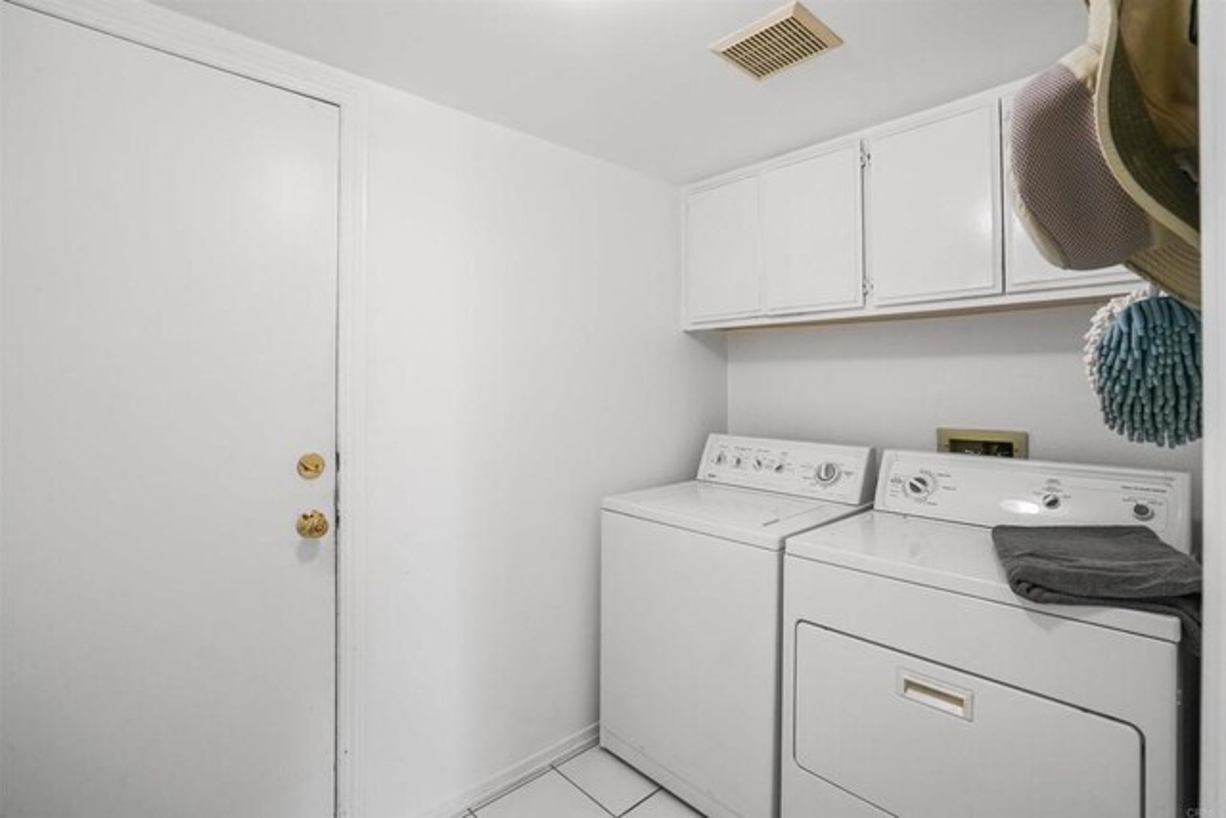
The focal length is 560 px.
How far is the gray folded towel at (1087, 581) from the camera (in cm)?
107.1
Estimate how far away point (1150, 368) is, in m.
0.590
